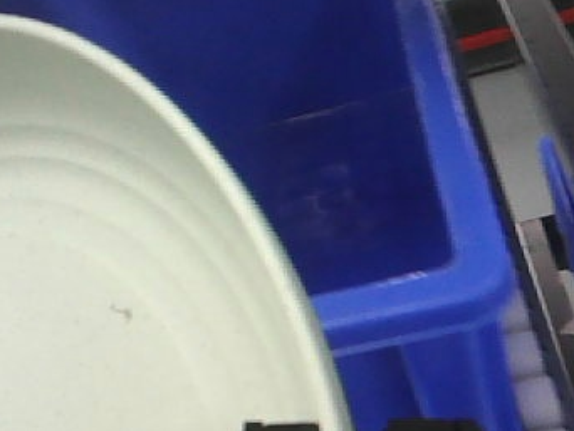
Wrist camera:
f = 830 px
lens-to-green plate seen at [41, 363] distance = 180 mm
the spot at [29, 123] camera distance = 179 mm
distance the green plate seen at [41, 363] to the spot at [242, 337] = 52 mm
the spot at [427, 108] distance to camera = 366 mm
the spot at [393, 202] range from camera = 612 mm
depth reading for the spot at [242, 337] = 153 mm
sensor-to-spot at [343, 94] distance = 743 mm
